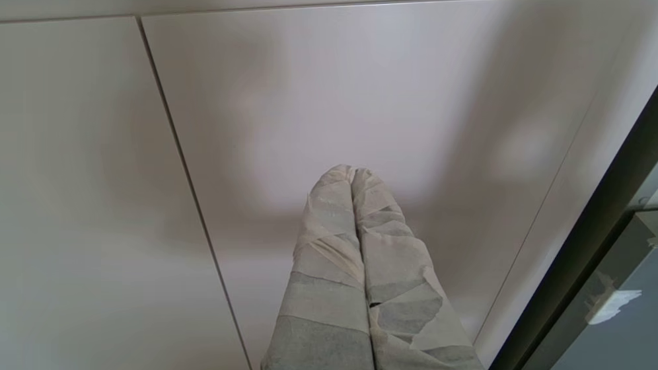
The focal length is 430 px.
camera depth of the surface at (30, 129) = 43.8 centimetres.
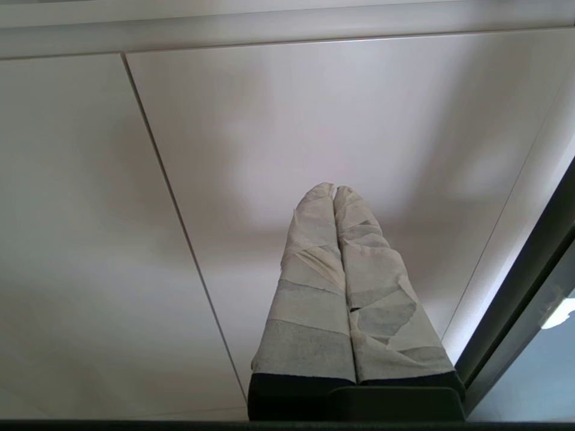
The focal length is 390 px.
camera depth of the surface at (56, 273) = 60.5 centimetres.
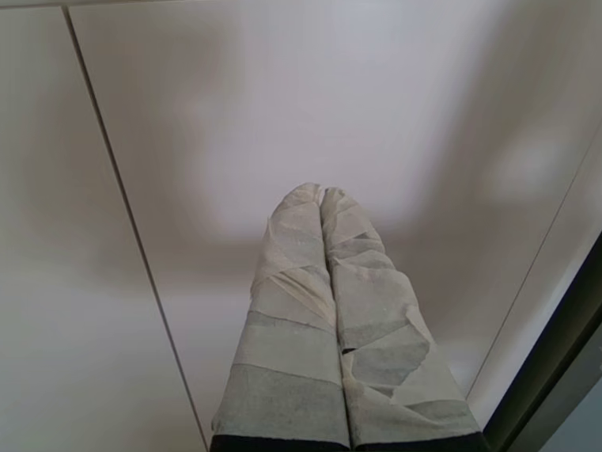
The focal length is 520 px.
camera depth of the surface at (513, 171) = 53.8 centimetres.
